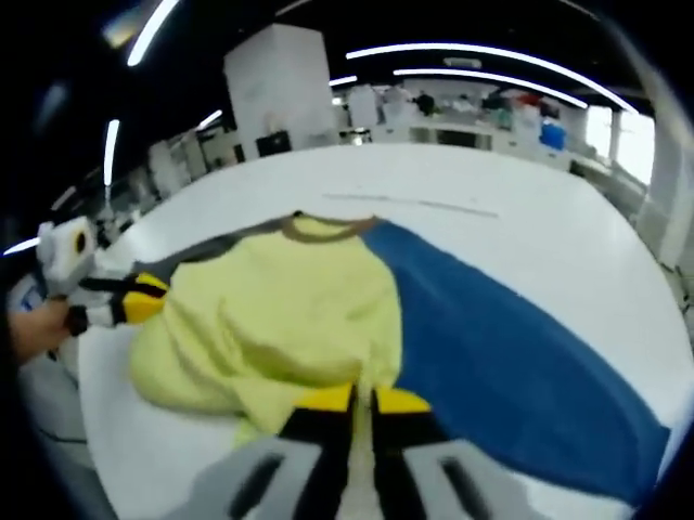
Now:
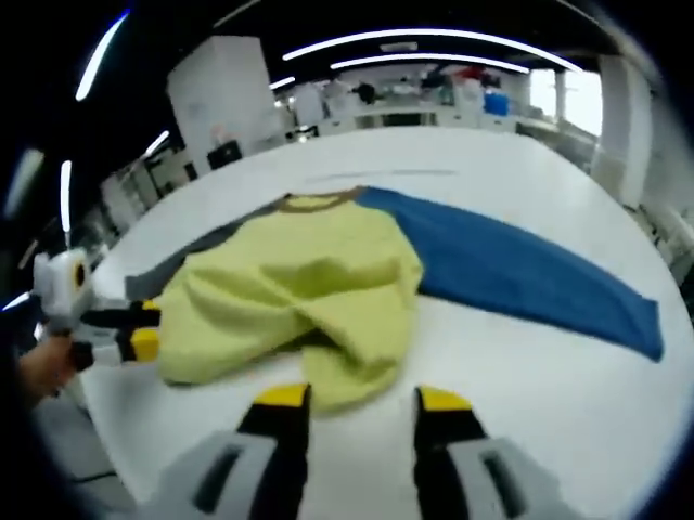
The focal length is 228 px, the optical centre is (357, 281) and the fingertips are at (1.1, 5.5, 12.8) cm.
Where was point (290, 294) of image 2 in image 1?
[242, 361]
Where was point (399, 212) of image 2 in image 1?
[403, 268]
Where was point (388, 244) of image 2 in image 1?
[370, 318]
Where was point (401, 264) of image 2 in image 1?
[365, 368]
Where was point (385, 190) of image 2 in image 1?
[403, 228]
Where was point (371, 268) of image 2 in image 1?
[329, 363]
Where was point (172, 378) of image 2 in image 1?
[137, 386]
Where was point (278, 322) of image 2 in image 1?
[219, 391]
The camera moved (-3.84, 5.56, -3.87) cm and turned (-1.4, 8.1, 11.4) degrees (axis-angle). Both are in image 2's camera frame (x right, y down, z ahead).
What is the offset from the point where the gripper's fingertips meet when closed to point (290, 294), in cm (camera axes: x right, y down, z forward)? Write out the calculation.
In image 1: (242, 361)
Lens distortion: too large to triangulate
Depth by eye ≈ 16.5 cm
Right of the camera ≈ -5.1 cm
Down from the camera ≈ 0.9 cm
From the fingertips = (right, down, depth) - fingertips = (-5.1, 0.9, 16.5) - (1.1, 5.5, 12.8) = (-6.2, -4.6, 3.7) cm
Between the fingers? no
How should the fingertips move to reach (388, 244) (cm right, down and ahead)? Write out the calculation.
In image 1: (370, 318)
Lens distortion: small
Without the rotation = (370, 318) rotated by (1.4, -8.1, -11.4) degrees = (344, 312)
Disparity in y = 312 - 244 = 68 px
Pixels from centre = 312 - 281 = 31 px
Depth = (focal length × move down - pixels from centre × move ahead) / disparity = (228 × 5.56 - 31 × (-3.87)) / 68 = (1267.68 - (-119.97)) / 68 = 1387.65 / 68 = 20.4 cm
Right of the camera = (x - centre x) × depth / focal length = (388 - 357) × 20.4 / 228 = 2.8 cm
Down from the camera = (y - centre y) × depth / focal length = (244 - 281) × 20.4 / 228 = -3.3 cm
From the fingertips = (right, down, depth) - fingertips = (2.8, -3.3, 20.4) - (1.1, 5.5, 12.8) = (1.7, -8.8, 7.6) cm
Between the fingers? no
